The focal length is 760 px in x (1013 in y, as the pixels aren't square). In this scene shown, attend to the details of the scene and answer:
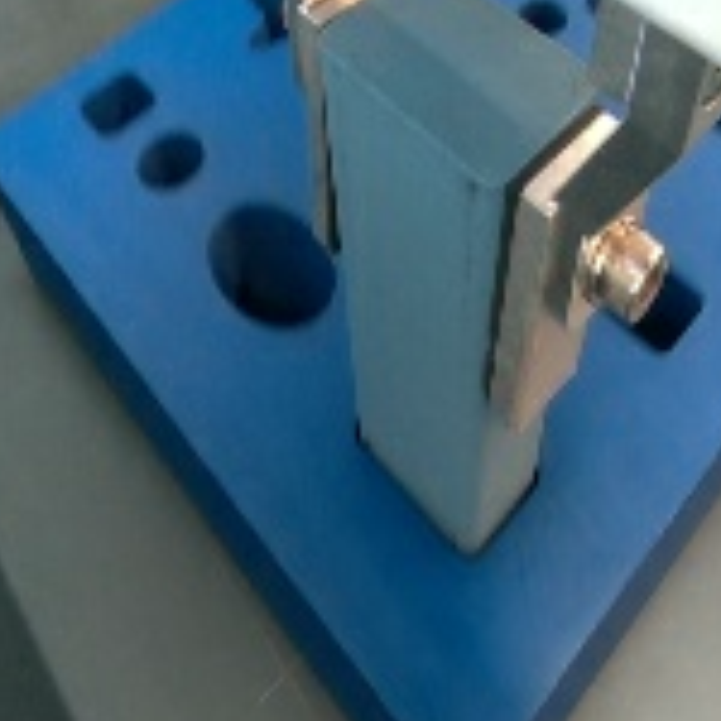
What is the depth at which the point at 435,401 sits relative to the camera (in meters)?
0.156

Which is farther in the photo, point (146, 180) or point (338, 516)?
point (146, 180)

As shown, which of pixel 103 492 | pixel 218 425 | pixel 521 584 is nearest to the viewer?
pixel 521 584

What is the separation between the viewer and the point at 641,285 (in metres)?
0.111

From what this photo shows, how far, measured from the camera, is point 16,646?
0.702ft

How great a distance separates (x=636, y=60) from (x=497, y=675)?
0.326ft

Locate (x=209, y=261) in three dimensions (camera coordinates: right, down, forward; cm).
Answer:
(-4.5, -2.2, 22.9)

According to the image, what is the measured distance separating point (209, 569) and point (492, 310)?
0.135m

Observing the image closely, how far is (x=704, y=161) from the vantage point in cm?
23.1

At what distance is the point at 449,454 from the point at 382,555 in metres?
0.027

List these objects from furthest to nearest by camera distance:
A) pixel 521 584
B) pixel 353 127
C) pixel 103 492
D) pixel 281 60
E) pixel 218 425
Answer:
pixel 281 60
pixel 103 492
pixel 218 425
pixel 521 584
pixel 353 127

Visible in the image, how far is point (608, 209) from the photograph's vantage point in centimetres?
11.4

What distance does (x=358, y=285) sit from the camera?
0.161 meters

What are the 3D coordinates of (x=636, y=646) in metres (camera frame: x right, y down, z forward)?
(0.079, 0.061, 0.208)

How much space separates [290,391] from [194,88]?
0.107 m

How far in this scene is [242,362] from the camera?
0.206 meters

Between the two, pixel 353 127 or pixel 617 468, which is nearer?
pixel 353 127

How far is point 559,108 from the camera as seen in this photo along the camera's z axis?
120 mm

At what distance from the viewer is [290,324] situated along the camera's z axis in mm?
266

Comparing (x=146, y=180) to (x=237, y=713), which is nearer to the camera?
(x=237, y=713)

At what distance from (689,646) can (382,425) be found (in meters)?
0.106

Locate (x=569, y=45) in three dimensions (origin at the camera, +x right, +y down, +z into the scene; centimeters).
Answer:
(7.2, -8.1, 26.3)

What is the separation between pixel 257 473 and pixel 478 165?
0.312 ft
